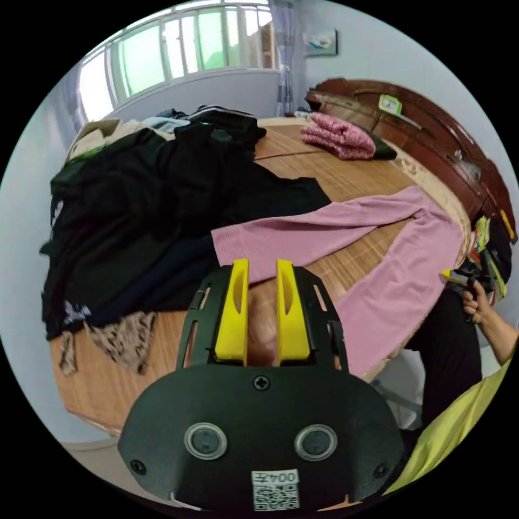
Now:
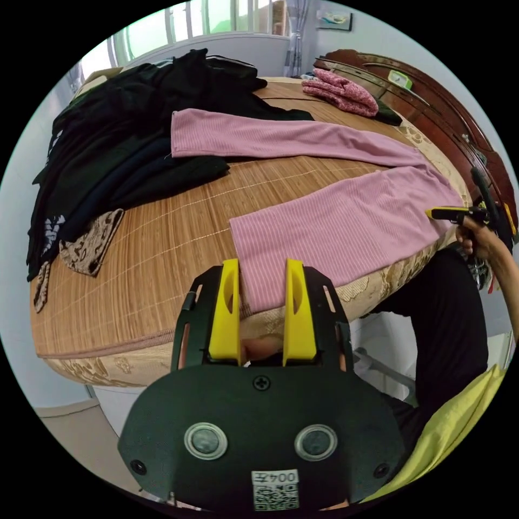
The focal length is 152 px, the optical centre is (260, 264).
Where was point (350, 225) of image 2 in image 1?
[360, 328]
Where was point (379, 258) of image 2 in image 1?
[382, 349]
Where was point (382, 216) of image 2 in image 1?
[387, 309]
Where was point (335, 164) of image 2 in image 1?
[347, 253]
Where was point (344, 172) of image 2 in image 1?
[355, 262]
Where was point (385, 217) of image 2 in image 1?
[390, 309]
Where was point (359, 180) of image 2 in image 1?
[369, 278]
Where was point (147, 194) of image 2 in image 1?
[181, 306]
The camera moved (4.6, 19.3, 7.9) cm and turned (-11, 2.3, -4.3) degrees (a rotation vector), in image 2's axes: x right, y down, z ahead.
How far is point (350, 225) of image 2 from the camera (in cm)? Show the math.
In image 1: (360, 328)
Lens distortion: too large to triangulate
Depth ≈ 27.1 cm
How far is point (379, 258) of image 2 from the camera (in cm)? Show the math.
In image 1: (382, 349)
Lens distortion: too large to triangulate
Depth ≈ 24.9 cm
